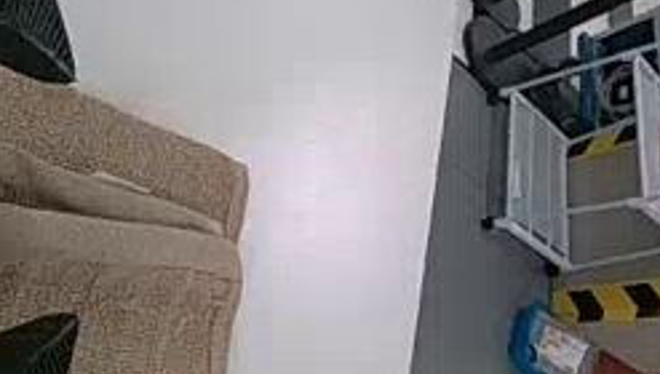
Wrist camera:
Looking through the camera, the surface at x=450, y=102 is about 6.6 ft away.
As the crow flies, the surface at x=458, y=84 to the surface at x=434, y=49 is 5.4 ft.
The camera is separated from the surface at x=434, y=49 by 1.6 ft.
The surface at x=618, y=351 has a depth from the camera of 7.4 ft.
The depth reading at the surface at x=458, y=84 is 6.8 ft.
